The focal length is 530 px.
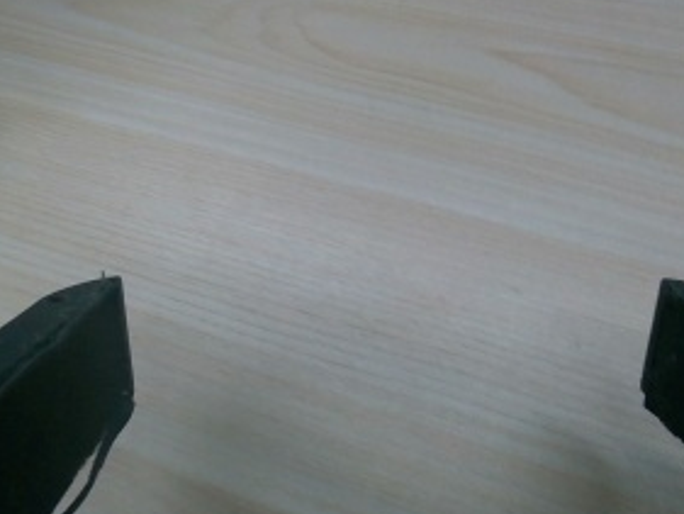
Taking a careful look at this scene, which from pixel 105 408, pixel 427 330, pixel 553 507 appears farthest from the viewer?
pixel 427 330

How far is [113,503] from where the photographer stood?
0.333 ft

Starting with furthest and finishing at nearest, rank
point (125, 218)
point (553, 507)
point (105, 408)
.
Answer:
point (125, 218) > point (553, 507) > point (105, 408)

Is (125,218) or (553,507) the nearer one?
(553,507)

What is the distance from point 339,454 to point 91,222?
0.089m

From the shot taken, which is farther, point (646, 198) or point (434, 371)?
point (646, 198)

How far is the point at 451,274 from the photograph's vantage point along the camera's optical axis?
0.129 metres

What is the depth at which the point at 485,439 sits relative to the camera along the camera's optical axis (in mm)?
107

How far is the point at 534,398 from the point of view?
11.1 centimetres

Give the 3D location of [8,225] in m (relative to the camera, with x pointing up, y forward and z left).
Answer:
(0.009, 0.141, 0.090)

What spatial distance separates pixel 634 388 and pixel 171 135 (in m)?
0.138

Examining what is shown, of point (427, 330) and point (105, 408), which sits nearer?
point (105, 408)

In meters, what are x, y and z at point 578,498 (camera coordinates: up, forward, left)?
(-0.046, 0.100, -0.045)

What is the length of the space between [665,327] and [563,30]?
0.455 ft

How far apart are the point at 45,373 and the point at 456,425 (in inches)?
3.06

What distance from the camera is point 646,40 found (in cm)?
17.8

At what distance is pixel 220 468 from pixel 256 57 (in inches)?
5.20

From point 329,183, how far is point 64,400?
3.71 inches

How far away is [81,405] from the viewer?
69mm

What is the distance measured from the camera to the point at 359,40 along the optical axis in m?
0.182

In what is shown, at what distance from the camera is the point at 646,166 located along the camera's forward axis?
0.481 ft

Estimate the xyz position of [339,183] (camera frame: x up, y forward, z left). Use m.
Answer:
(0.020, 0.146, 0.001)

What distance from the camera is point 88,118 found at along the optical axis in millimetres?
164
